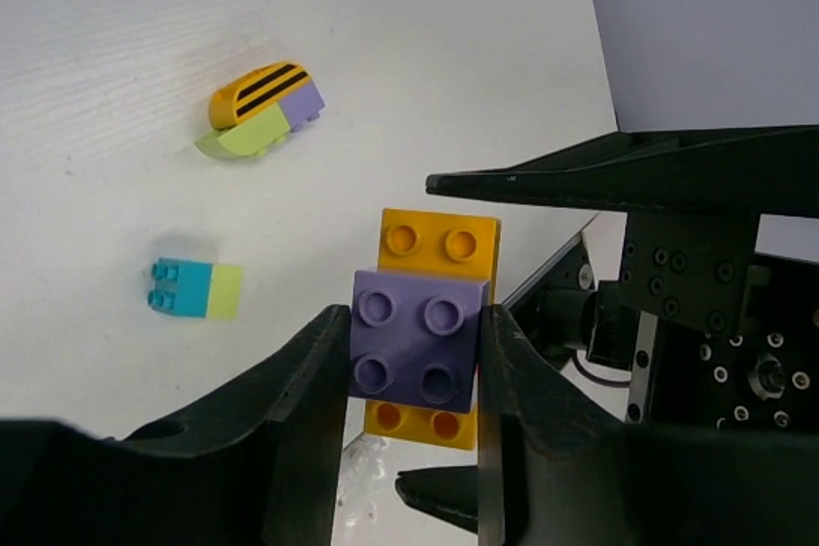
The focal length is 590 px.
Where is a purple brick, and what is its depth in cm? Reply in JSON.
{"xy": [420, 340], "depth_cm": 14.4}
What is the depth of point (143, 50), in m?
0.330
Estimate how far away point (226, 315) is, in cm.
34.3
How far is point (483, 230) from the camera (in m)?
0.155
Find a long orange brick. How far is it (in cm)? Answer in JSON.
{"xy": [438, 241], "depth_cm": 15.6}
